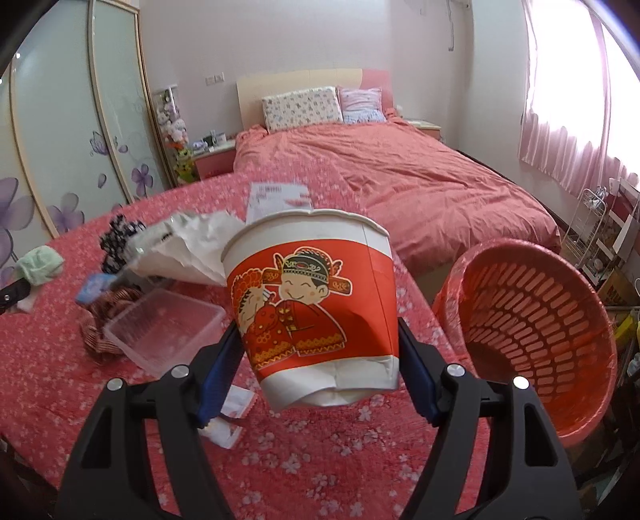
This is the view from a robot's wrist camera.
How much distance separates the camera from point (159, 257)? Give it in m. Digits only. 0.171
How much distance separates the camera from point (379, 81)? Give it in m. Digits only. 1.888
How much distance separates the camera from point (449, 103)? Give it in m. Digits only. 2.174
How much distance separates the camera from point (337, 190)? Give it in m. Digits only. 0.363
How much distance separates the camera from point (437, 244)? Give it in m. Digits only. 0.649
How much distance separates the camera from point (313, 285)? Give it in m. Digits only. 0.090
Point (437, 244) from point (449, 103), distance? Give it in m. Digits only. 2.685
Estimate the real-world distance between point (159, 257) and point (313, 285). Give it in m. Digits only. 0.152
